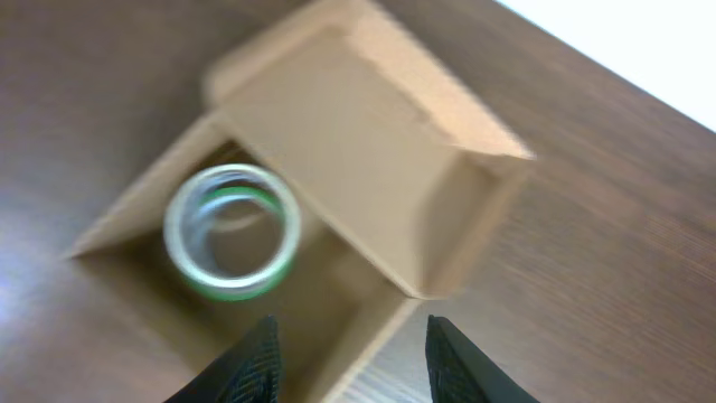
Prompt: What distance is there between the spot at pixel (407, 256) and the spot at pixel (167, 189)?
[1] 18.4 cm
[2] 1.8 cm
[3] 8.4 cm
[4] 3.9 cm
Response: 1

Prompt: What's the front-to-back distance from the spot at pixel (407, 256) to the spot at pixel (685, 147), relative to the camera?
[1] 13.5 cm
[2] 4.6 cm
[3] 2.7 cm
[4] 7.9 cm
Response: 1

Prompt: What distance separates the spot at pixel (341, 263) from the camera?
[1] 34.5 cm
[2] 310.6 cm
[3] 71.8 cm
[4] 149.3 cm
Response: 1

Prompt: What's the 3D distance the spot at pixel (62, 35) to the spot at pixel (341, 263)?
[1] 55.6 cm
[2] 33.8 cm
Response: 2

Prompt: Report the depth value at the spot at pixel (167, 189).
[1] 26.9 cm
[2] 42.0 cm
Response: 1

